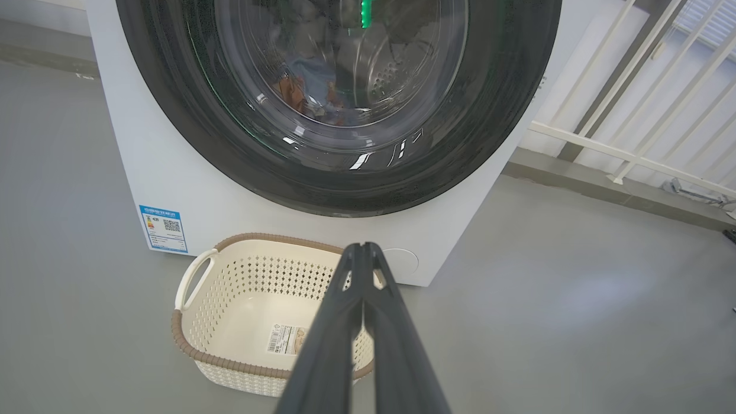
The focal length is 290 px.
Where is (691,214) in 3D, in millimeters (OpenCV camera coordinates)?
(1530, 36, 1282)

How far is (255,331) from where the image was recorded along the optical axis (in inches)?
19.47

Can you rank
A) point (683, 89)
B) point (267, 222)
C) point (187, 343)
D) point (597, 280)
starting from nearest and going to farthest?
1. point (187, 343)
2. point (267, 222)
3. point (597, 280)
4. point (683, 89)

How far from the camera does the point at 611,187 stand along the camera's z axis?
1.288 metres

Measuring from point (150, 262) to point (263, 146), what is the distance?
0.370 meters

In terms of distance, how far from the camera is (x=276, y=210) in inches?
19.13

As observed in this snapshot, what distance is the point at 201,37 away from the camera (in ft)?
1.021

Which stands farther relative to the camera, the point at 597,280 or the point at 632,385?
the point at 597,280

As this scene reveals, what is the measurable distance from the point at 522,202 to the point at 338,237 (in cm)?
90.4

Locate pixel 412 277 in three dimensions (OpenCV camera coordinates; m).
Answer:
(0.094, 0.153, 0.625)

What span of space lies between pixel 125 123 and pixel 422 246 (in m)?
0.507

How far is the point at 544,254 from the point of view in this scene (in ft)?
2.933

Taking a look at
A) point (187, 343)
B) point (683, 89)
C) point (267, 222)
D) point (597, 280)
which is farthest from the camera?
point (683, 89)

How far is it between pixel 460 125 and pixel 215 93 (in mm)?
303

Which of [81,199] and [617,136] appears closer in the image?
[81,199]

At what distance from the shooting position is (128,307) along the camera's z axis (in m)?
0.474

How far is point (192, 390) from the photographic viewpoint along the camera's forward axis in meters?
0.410

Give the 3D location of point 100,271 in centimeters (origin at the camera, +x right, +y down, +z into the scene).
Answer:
(-47.9, 11.5, 50.5)

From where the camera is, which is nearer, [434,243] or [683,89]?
[434,243]

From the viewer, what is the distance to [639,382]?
59.8 centimetres

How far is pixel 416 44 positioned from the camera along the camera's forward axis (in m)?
0.363

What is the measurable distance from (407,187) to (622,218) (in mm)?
1375

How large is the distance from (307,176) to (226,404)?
13.55 inches
